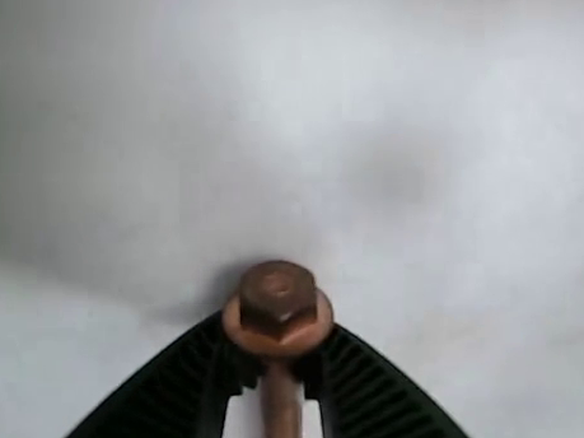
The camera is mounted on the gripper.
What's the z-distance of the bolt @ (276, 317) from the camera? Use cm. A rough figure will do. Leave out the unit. 11
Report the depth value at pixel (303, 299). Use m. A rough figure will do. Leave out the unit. 0.11
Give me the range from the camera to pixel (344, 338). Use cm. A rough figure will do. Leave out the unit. 12
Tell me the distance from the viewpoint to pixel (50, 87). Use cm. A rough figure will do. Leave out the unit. 10
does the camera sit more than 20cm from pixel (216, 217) Nope
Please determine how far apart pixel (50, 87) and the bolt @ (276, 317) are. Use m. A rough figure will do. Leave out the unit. 0.06
